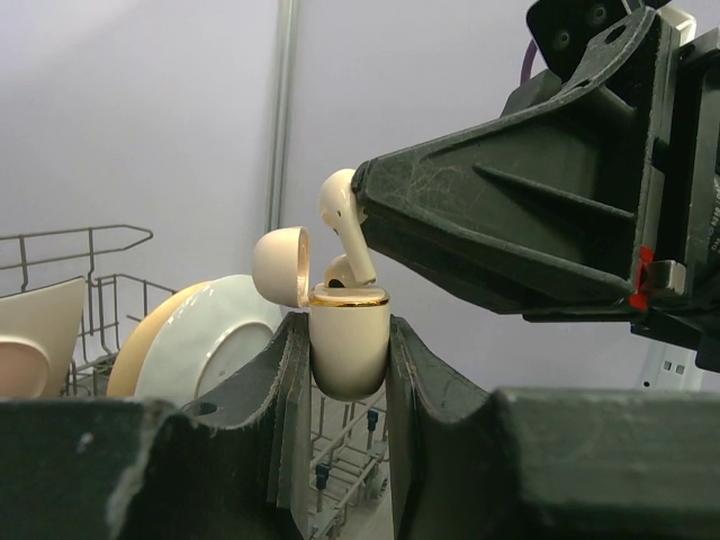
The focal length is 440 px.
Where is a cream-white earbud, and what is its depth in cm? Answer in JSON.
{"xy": [340, 207], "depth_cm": 11.6}
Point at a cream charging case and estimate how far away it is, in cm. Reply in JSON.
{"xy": [350, 358], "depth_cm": 11.3}
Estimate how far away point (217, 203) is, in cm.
89.0
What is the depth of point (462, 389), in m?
0.085
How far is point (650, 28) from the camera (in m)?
0.146
